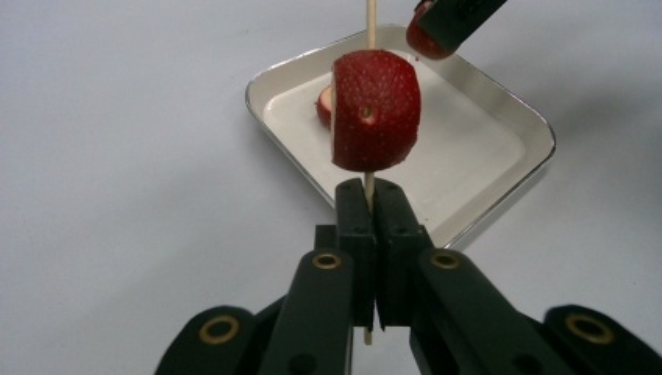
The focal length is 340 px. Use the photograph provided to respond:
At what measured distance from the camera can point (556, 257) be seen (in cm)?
18.0

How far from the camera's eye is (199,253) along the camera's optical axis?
162 mm

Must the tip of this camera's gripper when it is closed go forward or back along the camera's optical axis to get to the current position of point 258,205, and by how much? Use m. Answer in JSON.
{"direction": "forward", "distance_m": 0.066}

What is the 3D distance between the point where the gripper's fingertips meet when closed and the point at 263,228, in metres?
0.075

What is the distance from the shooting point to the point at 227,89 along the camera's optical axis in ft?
0.740

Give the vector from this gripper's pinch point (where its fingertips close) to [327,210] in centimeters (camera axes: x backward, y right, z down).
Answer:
(-6.8, -1.2, 0.5)

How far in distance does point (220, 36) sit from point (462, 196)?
0.209m

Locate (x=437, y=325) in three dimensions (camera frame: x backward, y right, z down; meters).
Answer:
(-0.061, 0.019, 0.025)

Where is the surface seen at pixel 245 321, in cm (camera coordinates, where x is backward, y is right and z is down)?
(-5.9, -1.5, 2.3)

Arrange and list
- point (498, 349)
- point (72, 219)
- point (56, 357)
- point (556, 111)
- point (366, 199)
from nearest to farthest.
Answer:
1. point (498, 349)
2. point (366, 199)
3. point (56, 357)
4. point (72, 219)
5. point (556, 111)

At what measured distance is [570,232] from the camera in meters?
0.190

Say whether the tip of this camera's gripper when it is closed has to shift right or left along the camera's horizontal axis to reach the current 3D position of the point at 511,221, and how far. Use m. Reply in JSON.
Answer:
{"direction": "right", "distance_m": 0.092}

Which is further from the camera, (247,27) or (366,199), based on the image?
(247,27)

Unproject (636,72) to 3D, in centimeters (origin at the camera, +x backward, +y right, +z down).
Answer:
(-28.4, 25.7, -9.7)

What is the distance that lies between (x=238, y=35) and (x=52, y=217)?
175 mm

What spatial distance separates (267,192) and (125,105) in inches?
4.37

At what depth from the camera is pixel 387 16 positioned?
295 millimetres

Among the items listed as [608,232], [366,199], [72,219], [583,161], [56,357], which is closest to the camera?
[366,199]

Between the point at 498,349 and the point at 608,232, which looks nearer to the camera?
the point at 498,349

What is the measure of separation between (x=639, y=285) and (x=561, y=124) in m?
0.115

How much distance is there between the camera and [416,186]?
19.3 centimetres

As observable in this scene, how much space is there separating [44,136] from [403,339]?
0.222m

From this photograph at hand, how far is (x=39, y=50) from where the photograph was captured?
230 mm

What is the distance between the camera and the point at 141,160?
18.8 centimetres

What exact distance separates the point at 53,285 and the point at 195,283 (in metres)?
0.061

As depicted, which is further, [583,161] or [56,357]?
[583,161]

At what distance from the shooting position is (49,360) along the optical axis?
0.132 meters
